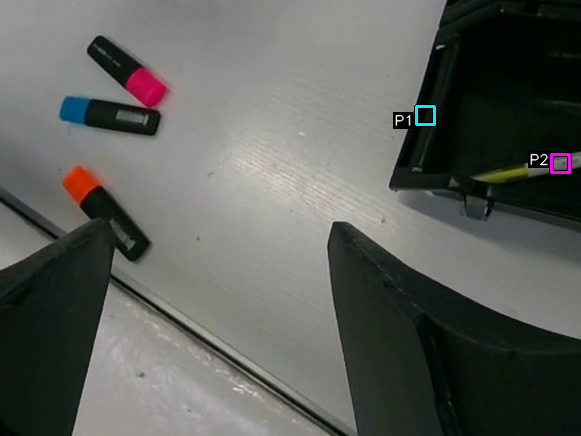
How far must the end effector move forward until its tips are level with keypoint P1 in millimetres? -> 171
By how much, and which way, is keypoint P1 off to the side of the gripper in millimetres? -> right: 130
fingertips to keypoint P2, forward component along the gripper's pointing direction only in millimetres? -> 135
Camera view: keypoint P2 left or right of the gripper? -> right
